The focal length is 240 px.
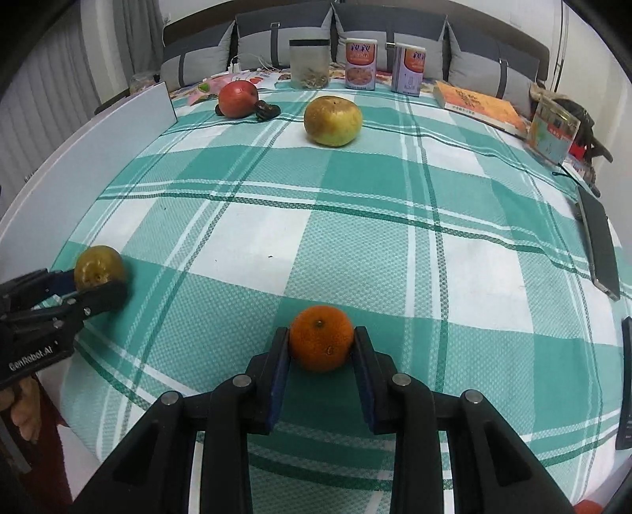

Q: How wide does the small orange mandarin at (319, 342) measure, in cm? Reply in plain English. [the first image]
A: I'd put it at 2.9 cm.
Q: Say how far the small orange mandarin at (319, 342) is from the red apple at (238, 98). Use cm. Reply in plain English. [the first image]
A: About 36.0 cm.
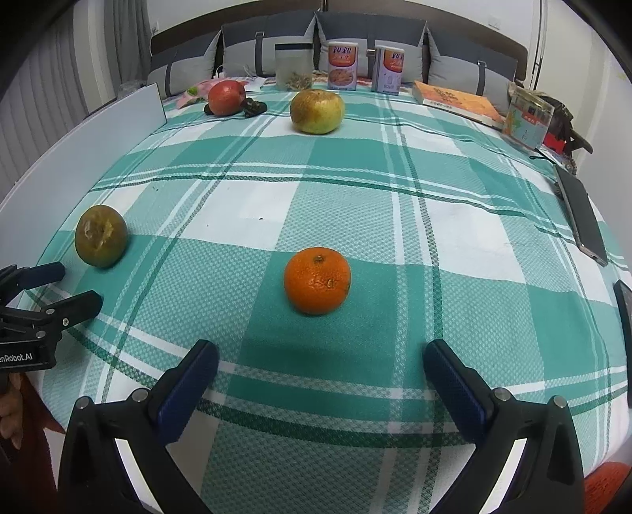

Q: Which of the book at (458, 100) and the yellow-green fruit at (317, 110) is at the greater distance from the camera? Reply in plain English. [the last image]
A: That's the book.
